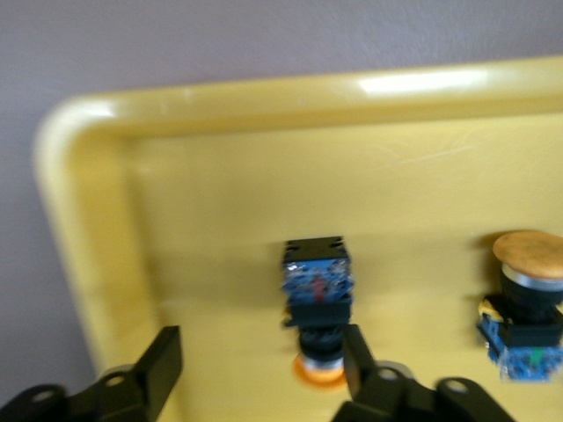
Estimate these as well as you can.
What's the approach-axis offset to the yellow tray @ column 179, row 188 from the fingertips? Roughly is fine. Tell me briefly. Around 5 cm forward.
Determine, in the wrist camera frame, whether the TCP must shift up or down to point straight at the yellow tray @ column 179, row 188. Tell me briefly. Move the hand up.
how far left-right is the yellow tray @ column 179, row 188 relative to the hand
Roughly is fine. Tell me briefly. 5 cm to the left to line up with the yellow tray @ column 179, row 188.
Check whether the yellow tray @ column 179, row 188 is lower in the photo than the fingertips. No.
